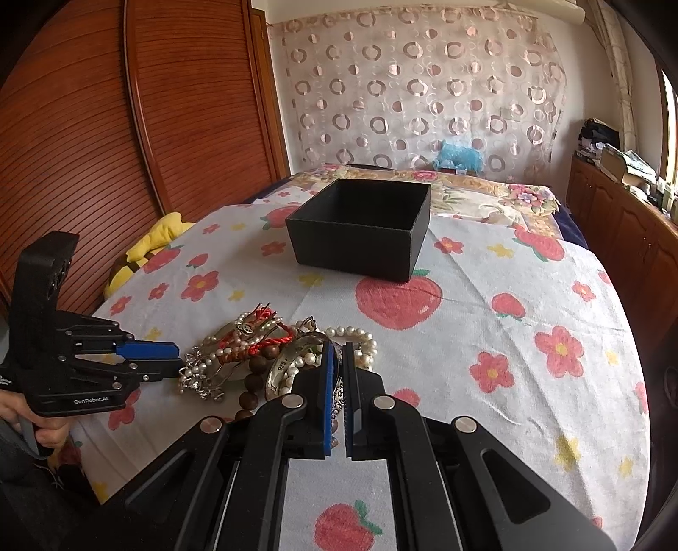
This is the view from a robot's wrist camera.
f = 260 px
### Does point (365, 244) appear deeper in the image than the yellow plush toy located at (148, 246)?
no

